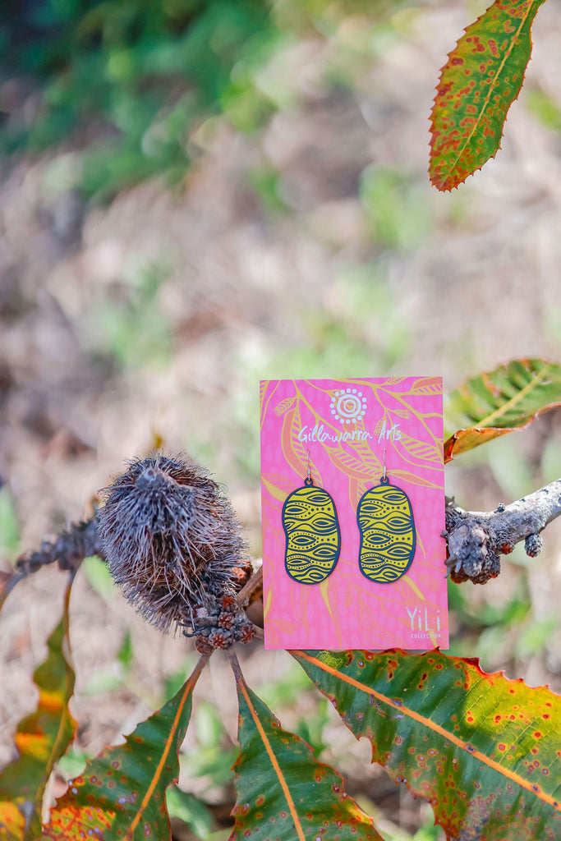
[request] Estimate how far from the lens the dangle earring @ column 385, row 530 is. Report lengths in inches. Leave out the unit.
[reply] 16
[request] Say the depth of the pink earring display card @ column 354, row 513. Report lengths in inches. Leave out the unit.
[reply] 16
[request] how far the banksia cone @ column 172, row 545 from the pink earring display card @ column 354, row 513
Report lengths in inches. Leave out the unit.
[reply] 3
